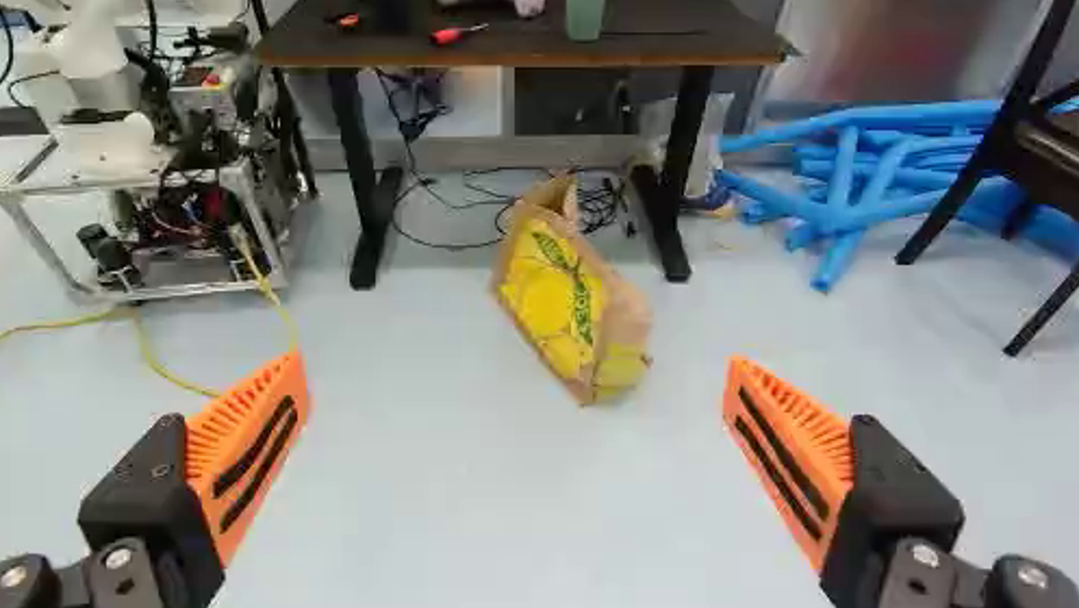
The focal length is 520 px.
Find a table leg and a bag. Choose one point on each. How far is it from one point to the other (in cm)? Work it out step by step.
Table leg: at (663, 196), depth ≈ 151.3 cm
Bag: at (572, 305), depth ≈ 116.1 cm
Difference across the image ≈ 41.5 cm
Depth difference = 151.3 - 116.1 = 35.2 cm
Distance = √(difference across the image² + depth difference²) = √(41.5² + 35.2²) = 54.4 cm
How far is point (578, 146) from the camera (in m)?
1.877
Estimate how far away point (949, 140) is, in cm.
171.7
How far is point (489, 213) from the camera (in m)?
1.707
